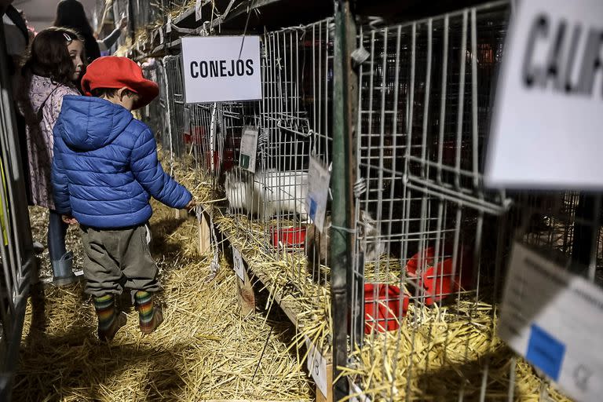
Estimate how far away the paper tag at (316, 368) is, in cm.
184.3
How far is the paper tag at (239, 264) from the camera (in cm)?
299.4
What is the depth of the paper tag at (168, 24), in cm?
429.3
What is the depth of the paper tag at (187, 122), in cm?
480.9
